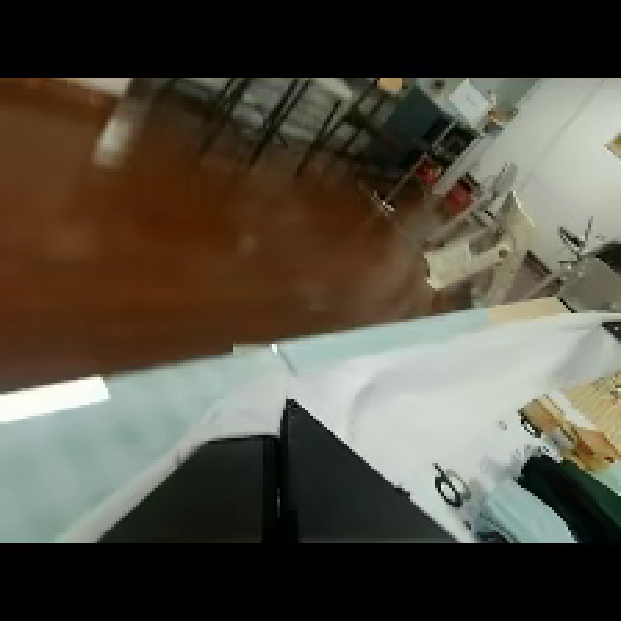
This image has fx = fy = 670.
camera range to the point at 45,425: 0.733 m
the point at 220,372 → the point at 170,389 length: 0.116 m
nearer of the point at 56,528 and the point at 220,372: the point at 56,528
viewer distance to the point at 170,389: 0.909 m
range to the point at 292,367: 1.155 m
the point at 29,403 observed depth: 0.744 m
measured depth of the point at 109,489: 0.731 m
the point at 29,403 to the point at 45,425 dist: 0.034 m
